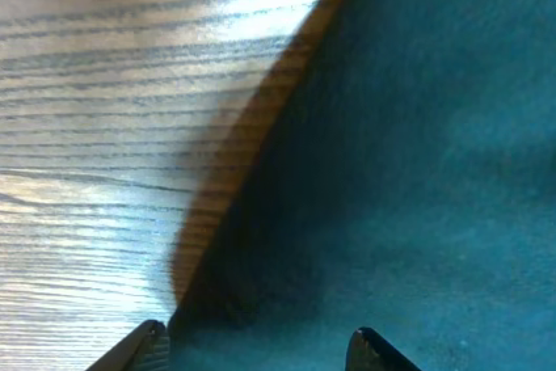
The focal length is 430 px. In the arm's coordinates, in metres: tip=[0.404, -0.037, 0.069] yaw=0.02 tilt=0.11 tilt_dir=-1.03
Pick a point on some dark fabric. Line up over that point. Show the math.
Dark fabric: at (453, 218)
Going straight down, the gripper lands at: (248, 179)
Error right in the picture ≈ 0.077 m
Error up in the picture ≈ -0.014 m
Picture right, in the arm's axes = (cos(yaw), sin(yaw)) = (cos(0.02), sin(0.02)) = (1.000, 0.020)
Picture up, in the arm's axes = (-sin(yaw), cos(yaw)) = (-0.020, 1.000)
Move = error right × picture right + error up × picture up = 0.077 × (1.000, 0.020) + (-0.014) × (-0.020, 1.000) = (0.077, -0.012) m
New position = tip + move = (0.404, -0.037) + (0.077, -0.012) = (0.481, -0.049) m
Distance to move = √(0.077² + (-0.012)²) = 0.078 m
Already lined up (within 0.02 m)? 0.078 ≥ 0.02, so no
